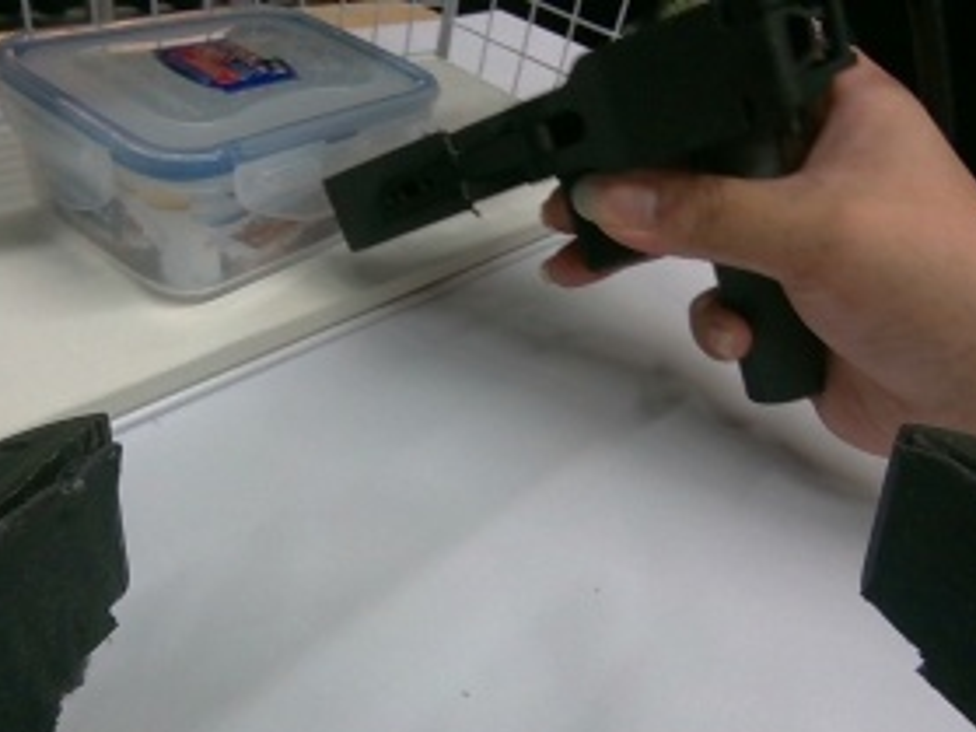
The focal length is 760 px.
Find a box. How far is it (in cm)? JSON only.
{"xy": [190, 117], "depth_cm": 21.5}
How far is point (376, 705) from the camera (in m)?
0.17
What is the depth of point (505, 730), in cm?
16.8
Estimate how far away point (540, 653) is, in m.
0.18
